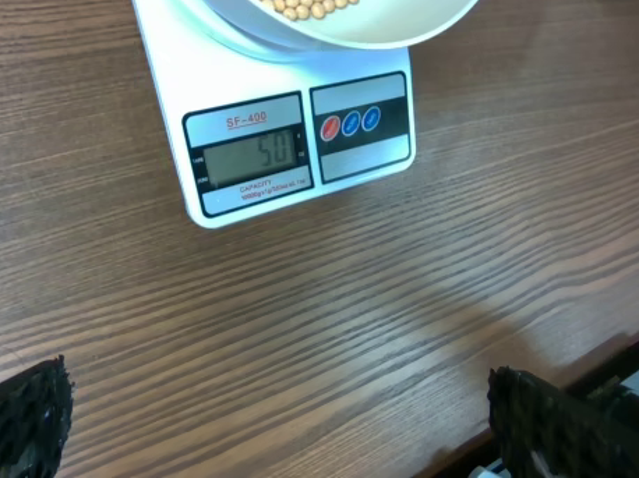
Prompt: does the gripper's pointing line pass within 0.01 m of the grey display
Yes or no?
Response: No.

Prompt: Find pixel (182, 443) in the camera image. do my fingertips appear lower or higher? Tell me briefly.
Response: The fingertips are higher in the camera image.

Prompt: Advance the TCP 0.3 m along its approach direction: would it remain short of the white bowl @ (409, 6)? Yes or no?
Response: No.

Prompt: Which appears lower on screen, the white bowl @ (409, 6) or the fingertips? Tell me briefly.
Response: In the photo, the fingertips appear lower than the white bowl @ (409, 6).

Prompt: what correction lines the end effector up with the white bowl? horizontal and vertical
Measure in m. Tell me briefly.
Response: About 0.056 m to the right and 0.073 m up.

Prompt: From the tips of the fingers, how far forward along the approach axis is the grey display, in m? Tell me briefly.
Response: 0.162 m from the fingertips.

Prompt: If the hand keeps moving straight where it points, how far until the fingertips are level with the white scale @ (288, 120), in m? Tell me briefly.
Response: 0.178 m along the approach axis.

